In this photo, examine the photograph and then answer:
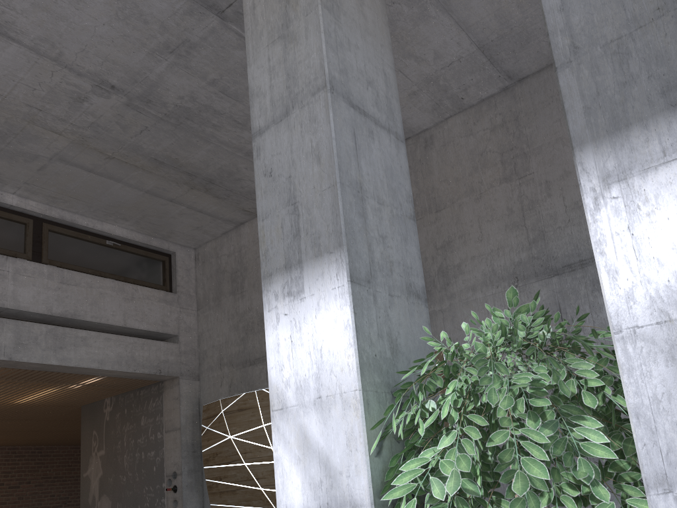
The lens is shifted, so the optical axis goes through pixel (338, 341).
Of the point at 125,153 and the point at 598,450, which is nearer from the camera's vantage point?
the point at 598,450

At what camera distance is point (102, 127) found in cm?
541

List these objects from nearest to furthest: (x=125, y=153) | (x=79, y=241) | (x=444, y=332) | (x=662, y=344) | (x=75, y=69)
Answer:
1. (x=662, y=344)
2. (x=444, y=332)
3. (x=75, y=69)
4. (x=125, y=153)
5. (x=79, y=241)

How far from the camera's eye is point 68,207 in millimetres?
6772

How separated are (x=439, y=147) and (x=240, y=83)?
2045mm

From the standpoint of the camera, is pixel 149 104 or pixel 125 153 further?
pixel 125 153

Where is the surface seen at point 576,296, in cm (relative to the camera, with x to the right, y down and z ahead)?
(196, -37, 477)

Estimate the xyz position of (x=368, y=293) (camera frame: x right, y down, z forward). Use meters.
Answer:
(0.10, -0.16, 1.95)

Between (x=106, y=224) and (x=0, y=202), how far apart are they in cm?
121

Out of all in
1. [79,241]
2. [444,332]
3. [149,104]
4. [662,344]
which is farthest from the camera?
[79,241]

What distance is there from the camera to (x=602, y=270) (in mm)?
1378

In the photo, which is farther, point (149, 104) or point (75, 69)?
point (149, 104)

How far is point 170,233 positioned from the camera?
25.2 ft

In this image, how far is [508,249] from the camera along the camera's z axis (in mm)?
5201

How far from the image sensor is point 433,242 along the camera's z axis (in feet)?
18.8

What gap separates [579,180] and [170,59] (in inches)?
165

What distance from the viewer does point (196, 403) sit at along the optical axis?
25.1 ft

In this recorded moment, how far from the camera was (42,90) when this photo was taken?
4.87 m

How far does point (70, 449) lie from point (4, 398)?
6897mm

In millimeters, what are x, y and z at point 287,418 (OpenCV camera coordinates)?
(-175, 262, 1977)

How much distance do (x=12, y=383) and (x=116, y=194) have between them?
8.70 feet

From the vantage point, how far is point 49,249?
668 centimetres

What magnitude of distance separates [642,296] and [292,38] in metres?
1.63
